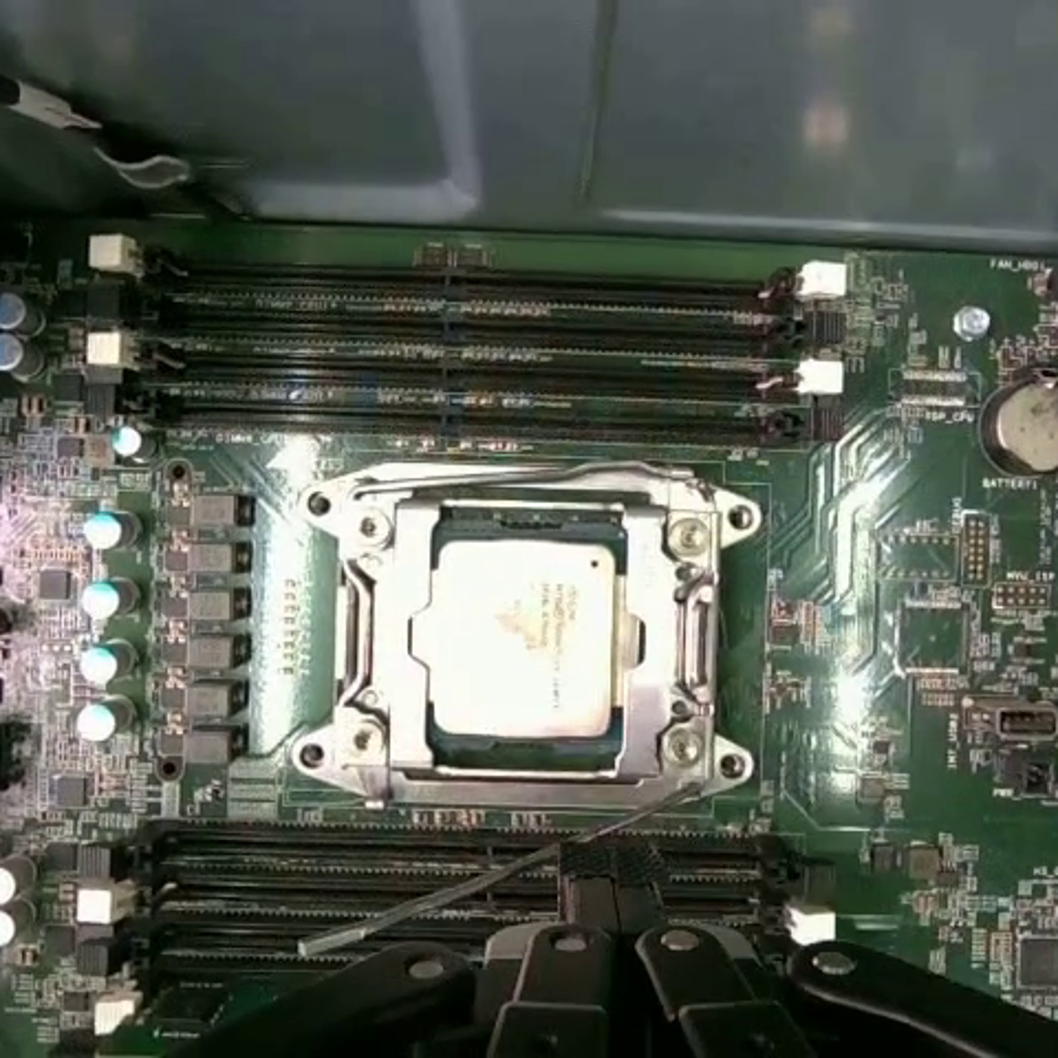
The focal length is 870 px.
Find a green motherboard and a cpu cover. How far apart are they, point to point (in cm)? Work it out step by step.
Green motherboard: at (911, 664), depth ≈ 19.8 cm
Cpu cover: at (657, 640), depth ≈ 18.9 cm
Offset across the image ≈ 5.9 cm
Depth offset = 19.8 - 18.9 = 0.9 cm
Distance = √(offset across the image² + depth offset²) = √(5.9² + 0.9²) = 6.0 cm
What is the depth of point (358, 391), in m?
0.19
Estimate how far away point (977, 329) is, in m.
0.20
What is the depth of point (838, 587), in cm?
19.7
